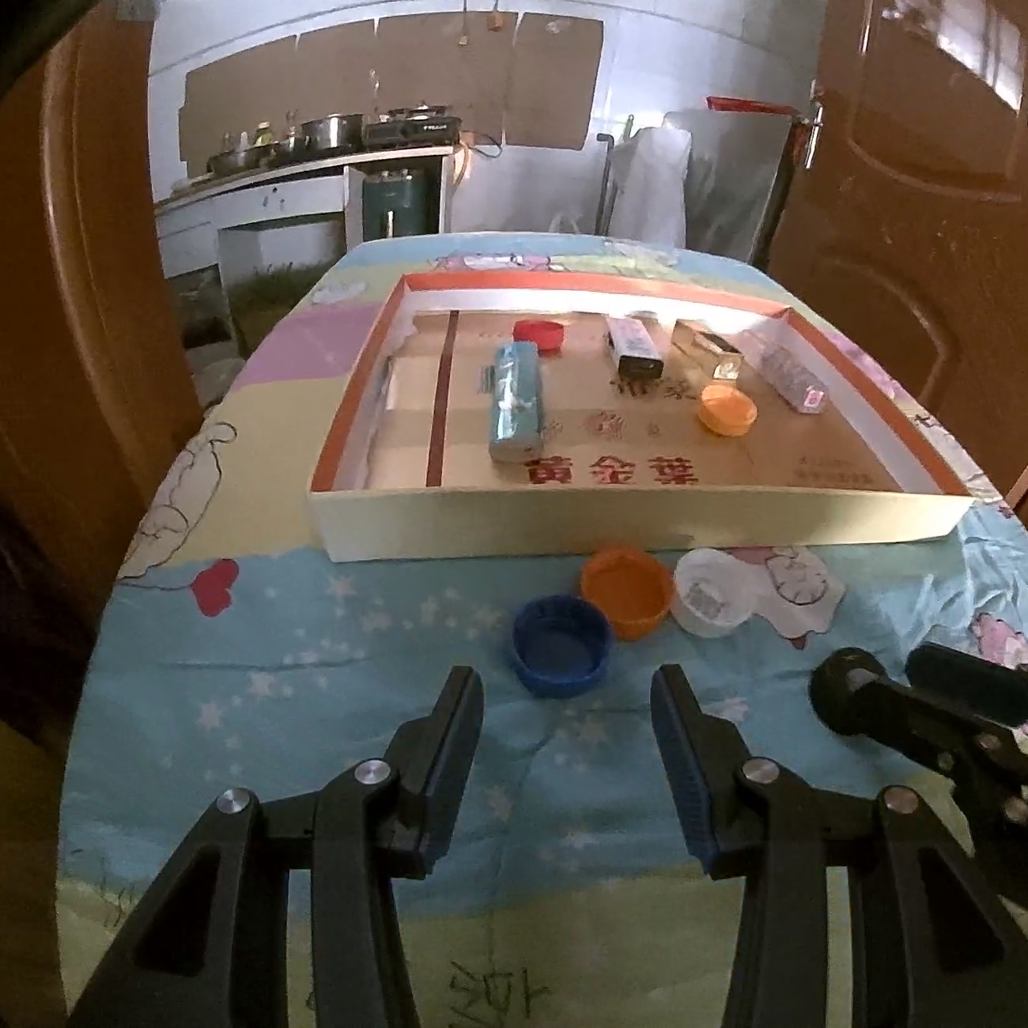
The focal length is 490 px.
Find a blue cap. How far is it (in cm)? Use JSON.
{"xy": [561, 645], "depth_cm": 14.2}
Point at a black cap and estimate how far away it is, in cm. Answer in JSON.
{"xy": [845, 697], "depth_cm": 13.3}
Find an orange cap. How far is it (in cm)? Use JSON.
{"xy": [725, 410], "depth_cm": 22.8}
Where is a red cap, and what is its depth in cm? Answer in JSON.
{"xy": [538, 333], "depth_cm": 25.6}
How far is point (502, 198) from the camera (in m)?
1.57
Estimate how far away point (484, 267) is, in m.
0.40
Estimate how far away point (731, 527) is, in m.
0.17
